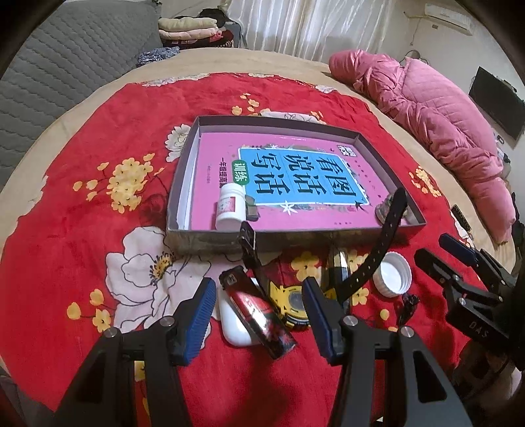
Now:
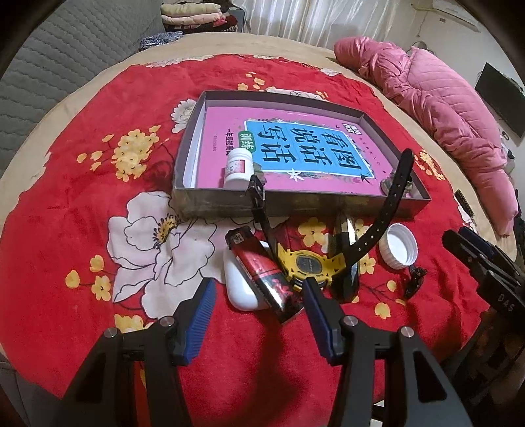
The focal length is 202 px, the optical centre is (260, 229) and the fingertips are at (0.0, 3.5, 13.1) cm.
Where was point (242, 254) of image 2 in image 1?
[236, 295]
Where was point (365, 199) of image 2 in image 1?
[359, 230]
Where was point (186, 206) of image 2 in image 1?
[180, 245]
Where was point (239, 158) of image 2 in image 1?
[230, 195]
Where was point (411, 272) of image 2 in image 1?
[404, 300]
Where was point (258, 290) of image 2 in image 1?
[251, 329]
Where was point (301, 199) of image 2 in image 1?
[294, 235]
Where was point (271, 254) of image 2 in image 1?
[263, 294]
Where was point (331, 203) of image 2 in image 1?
[325, 235]
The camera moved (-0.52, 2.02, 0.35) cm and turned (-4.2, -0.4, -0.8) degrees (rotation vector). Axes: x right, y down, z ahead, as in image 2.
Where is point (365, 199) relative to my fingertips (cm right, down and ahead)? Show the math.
In image 1: (359, 230)
Lens distortion: too large to triangulate
Estimated depth ≈ 17.7 cm
Right of the camera ≈ 10.3 cm
Down from the camera ≈ -2.9 cm
Offset = (right, down, depth) - fingertips = (10.3, -2.9, 17.7) - (0.0, 3.5, 13.1) = (10.3, -6.4, 4.6) cm
Between the fingers? no
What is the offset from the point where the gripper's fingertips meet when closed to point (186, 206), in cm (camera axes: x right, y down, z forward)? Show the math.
In image 1: (180, 245)
Lens distortion: too large to triangulate
Estimated depth ≈ 16.2 cm
Right of the camera ≈ -6.3 cm
Down from the camera ≈ -2.0 cm
Offset = (right, down, depth) - fingertips = (-6.3, -2.0, 16.2) - (0.0, 3.5, 13.1) = (-6.3, -5.5, 3.1) cm
Between the fingers? no
